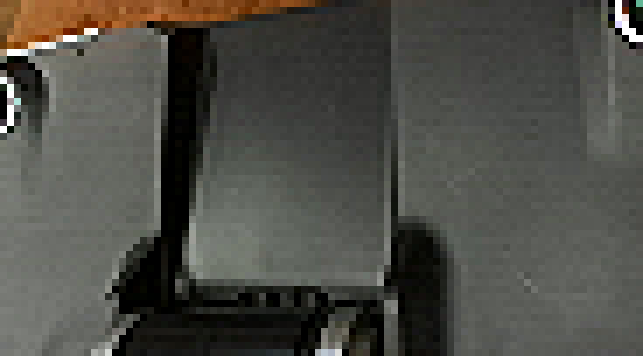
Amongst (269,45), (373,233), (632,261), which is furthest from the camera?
(269,45)

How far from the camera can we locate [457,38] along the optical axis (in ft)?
1.39

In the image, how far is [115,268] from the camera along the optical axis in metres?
0.50

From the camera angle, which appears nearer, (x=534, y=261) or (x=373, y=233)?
(x=534, y=261)

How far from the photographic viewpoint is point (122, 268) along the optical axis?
1.619 feet

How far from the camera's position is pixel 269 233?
18.89 inches

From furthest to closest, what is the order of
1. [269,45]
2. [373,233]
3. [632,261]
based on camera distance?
[269,45]
[373,233]
[632,261]

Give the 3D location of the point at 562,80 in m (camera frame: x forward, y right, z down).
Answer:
(0.396, 0.153, -0.062)

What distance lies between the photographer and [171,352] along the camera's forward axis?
0.35 metres

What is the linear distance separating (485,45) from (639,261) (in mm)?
167

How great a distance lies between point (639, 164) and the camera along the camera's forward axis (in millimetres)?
373

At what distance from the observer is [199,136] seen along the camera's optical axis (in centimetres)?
52.1

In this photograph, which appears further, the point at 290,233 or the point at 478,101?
the point at 290,233

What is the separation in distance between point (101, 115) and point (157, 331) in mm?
232

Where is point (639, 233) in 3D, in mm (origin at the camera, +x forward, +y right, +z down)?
(366, 189, 33)

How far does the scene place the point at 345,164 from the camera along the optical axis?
0.47m

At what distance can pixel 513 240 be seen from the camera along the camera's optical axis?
0.39 metres

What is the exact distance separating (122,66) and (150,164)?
9.1 centimetres

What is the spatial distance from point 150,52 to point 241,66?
0.07 metres

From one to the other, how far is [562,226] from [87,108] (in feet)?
1.26

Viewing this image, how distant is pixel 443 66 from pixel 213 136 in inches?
7.76

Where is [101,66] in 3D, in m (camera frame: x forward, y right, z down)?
(0.541, -0.182, -0.093)

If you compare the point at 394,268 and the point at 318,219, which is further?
the point at 318,219
